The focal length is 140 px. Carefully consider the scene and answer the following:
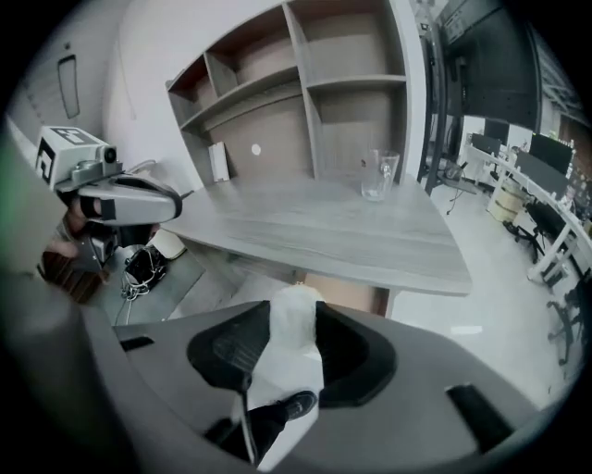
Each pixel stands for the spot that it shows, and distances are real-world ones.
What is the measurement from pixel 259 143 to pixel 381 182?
1.738 ft

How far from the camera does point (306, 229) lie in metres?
0.267

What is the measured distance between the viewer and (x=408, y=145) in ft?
0.867

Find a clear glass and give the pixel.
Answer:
[378, 175]

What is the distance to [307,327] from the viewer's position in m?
0.097

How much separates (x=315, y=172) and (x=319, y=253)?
29.8 cm

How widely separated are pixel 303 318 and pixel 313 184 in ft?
1.307

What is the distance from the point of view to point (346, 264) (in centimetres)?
19.2

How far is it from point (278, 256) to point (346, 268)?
0.355 ft

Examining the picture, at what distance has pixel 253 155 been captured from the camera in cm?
58.4

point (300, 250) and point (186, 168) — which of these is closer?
point (300, 250)

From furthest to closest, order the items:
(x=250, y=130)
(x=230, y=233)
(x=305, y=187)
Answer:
(x=250, y=130)
(x=305, y=187)
(x=230, y=233)

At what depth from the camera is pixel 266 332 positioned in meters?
0.095

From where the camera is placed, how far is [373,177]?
25.9 centimetres

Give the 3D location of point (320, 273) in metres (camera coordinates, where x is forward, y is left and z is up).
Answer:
(0.193, -0.032, -0.056)

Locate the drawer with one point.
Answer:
(345, 294)

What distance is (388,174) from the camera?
0.772 feet

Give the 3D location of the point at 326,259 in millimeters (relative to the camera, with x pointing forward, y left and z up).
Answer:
(205, -42, -39)

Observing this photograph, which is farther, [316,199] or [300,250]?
[316,199]

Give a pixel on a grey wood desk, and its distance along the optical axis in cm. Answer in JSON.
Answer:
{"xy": [323, 230], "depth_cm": 25.5}
